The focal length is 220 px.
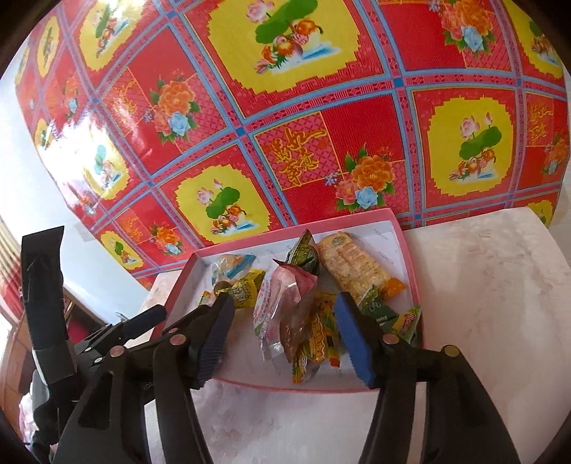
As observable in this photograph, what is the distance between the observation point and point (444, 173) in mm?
173

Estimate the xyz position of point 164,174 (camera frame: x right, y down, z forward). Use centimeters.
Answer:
(-14.8, -7.9, 22.9)

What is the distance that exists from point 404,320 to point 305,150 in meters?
0.164

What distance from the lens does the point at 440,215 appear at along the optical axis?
209 millimetres

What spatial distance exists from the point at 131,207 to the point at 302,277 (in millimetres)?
289

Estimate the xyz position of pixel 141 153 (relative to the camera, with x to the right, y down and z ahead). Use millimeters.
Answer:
(-177, -104, 209)

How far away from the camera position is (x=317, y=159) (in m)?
0.197

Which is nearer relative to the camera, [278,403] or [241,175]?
[278,403]

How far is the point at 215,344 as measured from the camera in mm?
81

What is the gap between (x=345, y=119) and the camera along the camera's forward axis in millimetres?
164

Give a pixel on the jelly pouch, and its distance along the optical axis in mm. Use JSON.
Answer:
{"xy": [280, 307], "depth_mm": 143}

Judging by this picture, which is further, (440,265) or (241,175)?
(241,175)

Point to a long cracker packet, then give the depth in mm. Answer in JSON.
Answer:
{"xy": [352, 268], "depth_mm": 191}

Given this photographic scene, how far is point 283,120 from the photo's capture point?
0.572 ft

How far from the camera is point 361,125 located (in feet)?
0.539

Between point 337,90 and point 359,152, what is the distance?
62 millimetres

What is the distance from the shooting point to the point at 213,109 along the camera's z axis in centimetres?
17.1

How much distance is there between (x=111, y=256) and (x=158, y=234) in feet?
0.784

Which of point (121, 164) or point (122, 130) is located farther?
point (121, 164)
